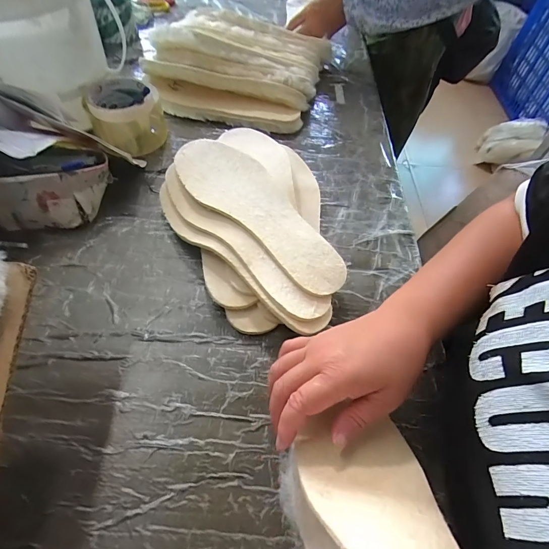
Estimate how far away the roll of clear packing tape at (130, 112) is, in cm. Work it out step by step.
Endpoints: (89, 117), (165, 117)
True size ≈ 11.1 cm
Apparent size = 165 − 89 = 76 px
Focal length ≈ 340 px
Depth = focal length × true size ÷ apparent size = 340 × 11.1 ÷ 76 = 49.7 cm
